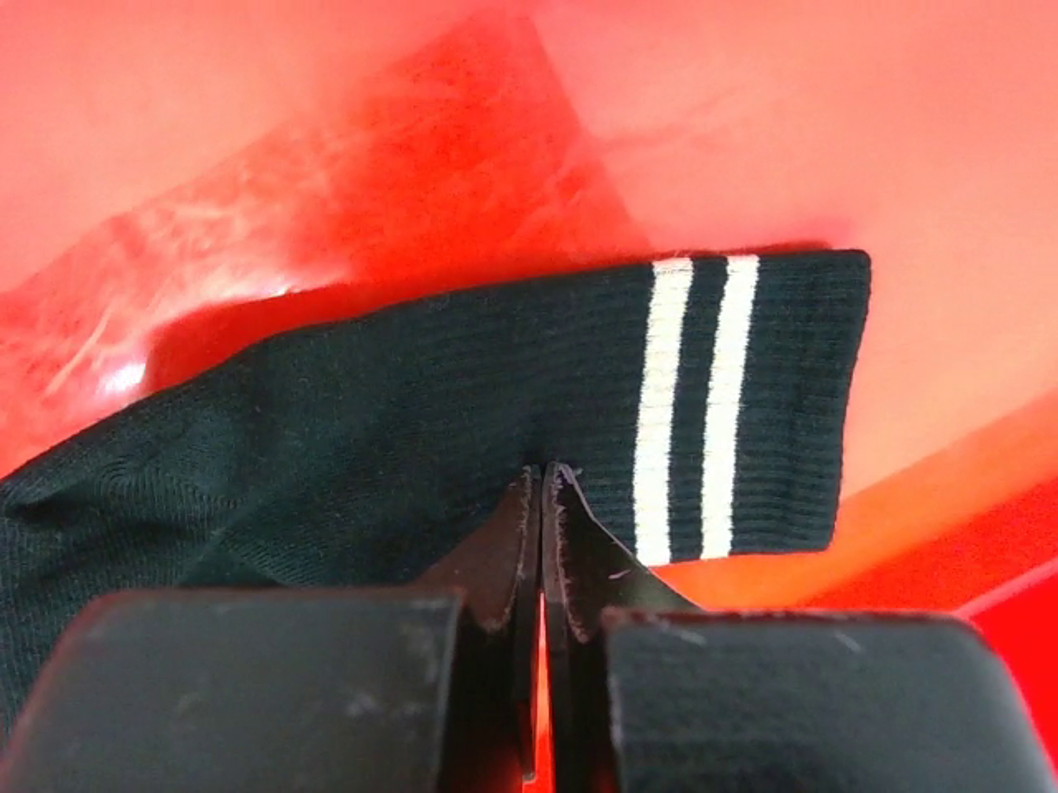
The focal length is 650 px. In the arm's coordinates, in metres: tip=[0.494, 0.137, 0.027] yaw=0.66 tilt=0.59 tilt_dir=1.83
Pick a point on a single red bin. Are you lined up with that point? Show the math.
Single red bin: pixel (744, 118)
Going straight down, the gripper lands at: (539, 476)
Error right in the image ~ 0.043 m
Error up in the image ~ 0.077 m
Image right, in the arm's axes = (cos(yaw), sin(yaw)) = (cos(0.66), sin(0.66)) = (0.790, 0.613)
Image up, in the arm's axes = (-sin(yaw), cos(yaw)) = (-0.613, 0.790)
Move = error right * image right + error up * image up = 0.043 * (0.790, 0.613) + 0.077 * (-0.613, 0.790) = (-0.013, 0.087) m
New position = tip + move = (0.494, 0.137) + (-0.013, 0.087) = (0.481, 0.224) m
Distance to move = sqrt((-0.013)**2 + 0.087**2) = 0.088 m
Lined up (within 0.02 m)? 0.088 >= 0.02, so no
